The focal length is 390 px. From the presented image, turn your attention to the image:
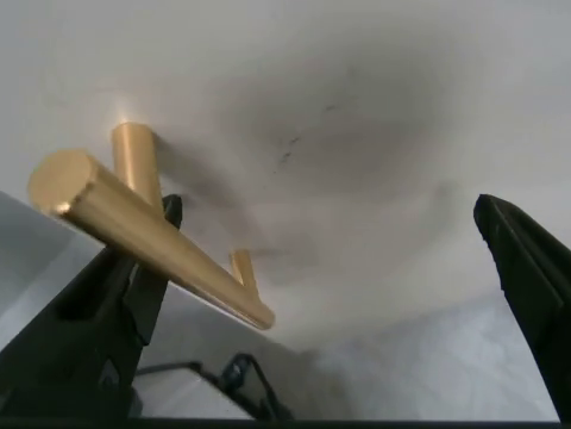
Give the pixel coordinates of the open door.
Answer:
[401,131]

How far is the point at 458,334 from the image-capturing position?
0.712 metres

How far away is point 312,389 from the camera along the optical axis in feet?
2.361

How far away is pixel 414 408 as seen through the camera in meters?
0.675

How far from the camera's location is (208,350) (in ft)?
2.589

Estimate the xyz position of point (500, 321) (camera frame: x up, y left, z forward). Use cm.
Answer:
(-19.8, -39.9, 71.0)

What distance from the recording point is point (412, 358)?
70.9 centimetres

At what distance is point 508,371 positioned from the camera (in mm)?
673

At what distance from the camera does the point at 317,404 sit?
70.7 cm

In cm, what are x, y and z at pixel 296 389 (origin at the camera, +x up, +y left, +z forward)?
(-32.3, -2.1, 72.5)

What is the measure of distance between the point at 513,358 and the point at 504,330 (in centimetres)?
4.8

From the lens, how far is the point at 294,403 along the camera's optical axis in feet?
2.359
